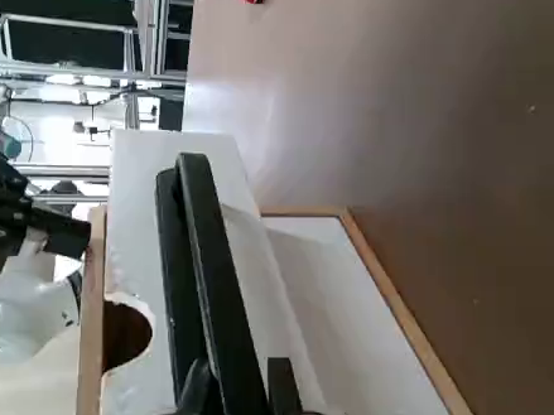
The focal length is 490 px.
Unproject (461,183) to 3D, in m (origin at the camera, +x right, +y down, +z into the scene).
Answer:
(0.106, -0.014, 0.282)

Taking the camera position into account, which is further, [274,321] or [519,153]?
[519,153]

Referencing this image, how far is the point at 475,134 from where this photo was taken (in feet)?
0.89

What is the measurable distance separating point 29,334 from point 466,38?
2.392 ft

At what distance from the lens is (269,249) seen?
24.2cm

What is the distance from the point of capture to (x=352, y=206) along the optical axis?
1.347 ft

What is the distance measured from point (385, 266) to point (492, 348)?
0.368 ft

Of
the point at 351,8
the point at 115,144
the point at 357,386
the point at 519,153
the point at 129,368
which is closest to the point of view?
the point at 129,368

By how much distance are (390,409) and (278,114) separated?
0.41m

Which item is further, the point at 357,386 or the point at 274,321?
the point at 357,386

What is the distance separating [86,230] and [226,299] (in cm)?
19.1

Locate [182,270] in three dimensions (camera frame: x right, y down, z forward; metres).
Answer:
(-0.038, 0.025, 0.196)

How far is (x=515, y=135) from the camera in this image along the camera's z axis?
0.24 meters

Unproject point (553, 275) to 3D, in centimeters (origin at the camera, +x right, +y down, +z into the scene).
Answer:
(12.6, 3.1, 22.3)

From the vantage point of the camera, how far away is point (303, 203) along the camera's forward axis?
51.4 centimetres

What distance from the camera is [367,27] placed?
15.24 inches

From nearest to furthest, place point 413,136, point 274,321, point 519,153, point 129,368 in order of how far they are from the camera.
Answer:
1. point 129,368
2. point 274,321
3. point 519,153
4. point 413,136

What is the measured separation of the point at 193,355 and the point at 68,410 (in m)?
1.47

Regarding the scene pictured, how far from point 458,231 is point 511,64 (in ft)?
0.31

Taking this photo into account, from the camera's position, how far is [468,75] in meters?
0.28

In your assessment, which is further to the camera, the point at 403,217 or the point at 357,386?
the point at 403,217

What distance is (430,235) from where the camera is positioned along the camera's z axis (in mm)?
309

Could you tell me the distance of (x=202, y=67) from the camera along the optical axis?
1102 mm
